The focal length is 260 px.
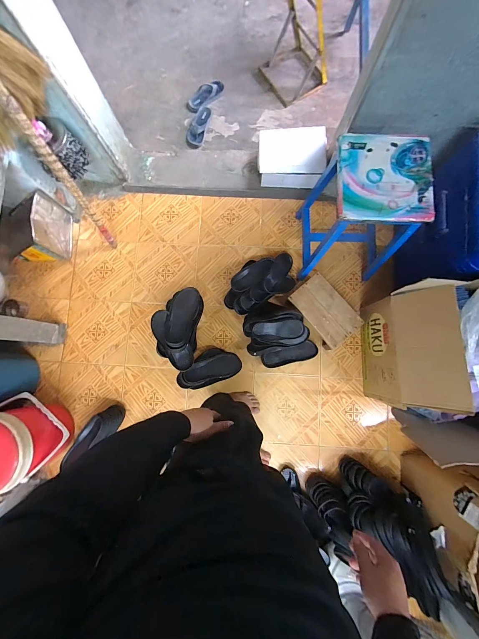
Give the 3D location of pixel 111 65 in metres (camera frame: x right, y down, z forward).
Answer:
(-0.755, -1.492, 1.552)

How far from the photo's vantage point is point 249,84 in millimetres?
1531

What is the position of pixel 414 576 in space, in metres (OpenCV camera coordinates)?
(0.575, 0.840, 0.864)

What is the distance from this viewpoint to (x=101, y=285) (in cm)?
126.3

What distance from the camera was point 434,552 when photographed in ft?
3.00

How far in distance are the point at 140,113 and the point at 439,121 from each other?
1505 mm

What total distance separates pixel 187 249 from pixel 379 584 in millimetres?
1240

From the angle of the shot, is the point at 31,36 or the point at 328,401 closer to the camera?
the point at 31,36

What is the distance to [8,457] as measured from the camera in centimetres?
89.6

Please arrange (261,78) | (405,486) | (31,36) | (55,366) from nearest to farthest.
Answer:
(31,36)
(405,486)
(55,366)
(261,78)

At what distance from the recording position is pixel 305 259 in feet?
3.83

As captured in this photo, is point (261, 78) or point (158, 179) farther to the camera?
point (261, 78)

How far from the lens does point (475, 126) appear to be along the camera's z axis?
82.2 centimetres

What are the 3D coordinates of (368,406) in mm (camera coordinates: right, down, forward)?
(575, 390, 1176)

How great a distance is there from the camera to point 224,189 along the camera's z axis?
4.236 ft

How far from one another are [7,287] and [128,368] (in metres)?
0.70

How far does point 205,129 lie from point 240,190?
0.51m

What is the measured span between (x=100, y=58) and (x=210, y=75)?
0.67 meters

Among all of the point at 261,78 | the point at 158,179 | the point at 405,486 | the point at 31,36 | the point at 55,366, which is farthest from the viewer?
the point at 261,78

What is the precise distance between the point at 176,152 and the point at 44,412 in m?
1.33

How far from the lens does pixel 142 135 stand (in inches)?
59.28

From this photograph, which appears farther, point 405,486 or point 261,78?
point 261,78

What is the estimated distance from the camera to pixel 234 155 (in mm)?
1317
